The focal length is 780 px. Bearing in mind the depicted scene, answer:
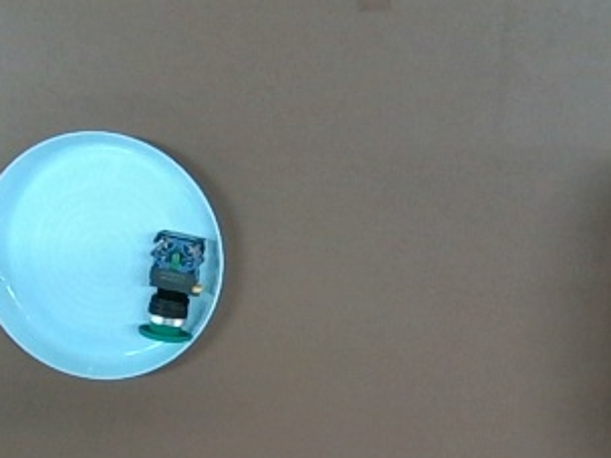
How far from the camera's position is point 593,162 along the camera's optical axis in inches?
22.40

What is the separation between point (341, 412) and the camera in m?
0.596

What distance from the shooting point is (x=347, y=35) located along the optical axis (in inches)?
22.22

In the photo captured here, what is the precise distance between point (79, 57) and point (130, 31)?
4.2 centimetres

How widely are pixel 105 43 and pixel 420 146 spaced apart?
23.8cm

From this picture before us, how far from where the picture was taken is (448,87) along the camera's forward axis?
566 millimetres

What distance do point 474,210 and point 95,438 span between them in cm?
34.2

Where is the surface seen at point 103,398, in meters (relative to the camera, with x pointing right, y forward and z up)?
(-0.158, 0.601, -0.133)

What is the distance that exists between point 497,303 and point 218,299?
0.683 ft

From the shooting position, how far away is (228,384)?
59.6cm

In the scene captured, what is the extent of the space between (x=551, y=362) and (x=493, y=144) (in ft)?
0.555

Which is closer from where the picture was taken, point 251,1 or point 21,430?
point 251,1

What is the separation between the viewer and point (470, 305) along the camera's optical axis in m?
0.583

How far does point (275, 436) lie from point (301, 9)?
31.9 cm

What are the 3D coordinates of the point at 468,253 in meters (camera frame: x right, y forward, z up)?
(0.120, 0.579, -0.019)

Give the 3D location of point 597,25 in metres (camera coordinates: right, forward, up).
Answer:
(0.203, 0.559, 0.140)

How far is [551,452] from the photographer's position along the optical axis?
1.948 ft

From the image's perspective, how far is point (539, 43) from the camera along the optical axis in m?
0.561

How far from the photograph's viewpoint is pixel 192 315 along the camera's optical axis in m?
0.574
